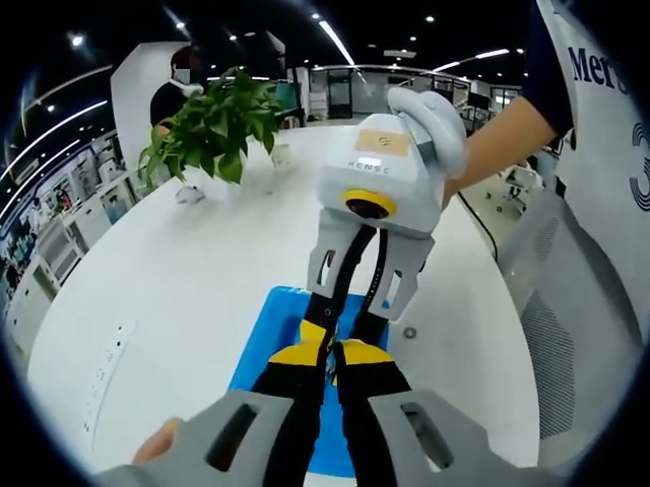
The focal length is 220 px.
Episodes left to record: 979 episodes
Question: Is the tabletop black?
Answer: No, the tabletop is white.

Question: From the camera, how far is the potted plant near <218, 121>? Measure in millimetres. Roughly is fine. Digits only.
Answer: 333

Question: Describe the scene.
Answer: Two grippers with black and yellow fingers meet over a blue mat or tray on a white table in an office. A person's arm reaches in from the right to hold one of them. A leafy green plant stands on the table, with another person behind it.

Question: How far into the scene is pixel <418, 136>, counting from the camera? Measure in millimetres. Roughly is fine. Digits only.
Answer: 90

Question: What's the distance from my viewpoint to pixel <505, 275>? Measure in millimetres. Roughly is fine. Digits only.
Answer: 283

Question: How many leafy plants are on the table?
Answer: Just one.

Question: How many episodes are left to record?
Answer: There are 979 episodes left to record.

